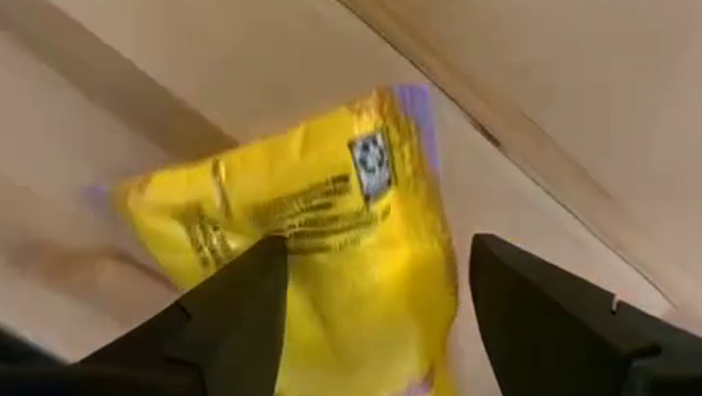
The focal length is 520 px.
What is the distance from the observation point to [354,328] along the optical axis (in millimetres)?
113

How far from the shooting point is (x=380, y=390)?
0.391 ft

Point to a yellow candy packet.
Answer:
(294,270)

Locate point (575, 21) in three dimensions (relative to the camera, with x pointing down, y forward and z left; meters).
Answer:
(-0.031, 0.091, -0.039)

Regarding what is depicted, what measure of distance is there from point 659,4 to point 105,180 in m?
0.116

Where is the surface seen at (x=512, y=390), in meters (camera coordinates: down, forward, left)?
(0.032, 0.089, -0.027)

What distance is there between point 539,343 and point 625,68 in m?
0.053

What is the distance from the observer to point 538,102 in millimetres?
100

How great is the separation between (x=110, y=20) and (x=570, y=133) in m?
0.091

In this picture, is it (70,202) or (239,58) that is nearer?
(239,58)

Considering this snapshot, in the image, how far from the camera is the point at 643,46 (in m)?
0.093

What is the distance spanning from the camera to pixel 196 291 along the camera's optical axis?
0.078 meters

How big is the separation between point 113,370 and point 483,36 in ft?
0.262

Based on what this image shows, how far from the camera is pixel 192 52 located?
9.8cm

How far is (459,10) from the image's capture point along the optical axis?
3.58 inches

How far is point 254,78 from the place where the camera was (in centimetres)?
10.0

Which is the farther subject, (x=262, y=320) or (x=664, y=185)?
(x=664, y=185)

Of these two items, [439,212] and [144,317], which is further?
[144,317]
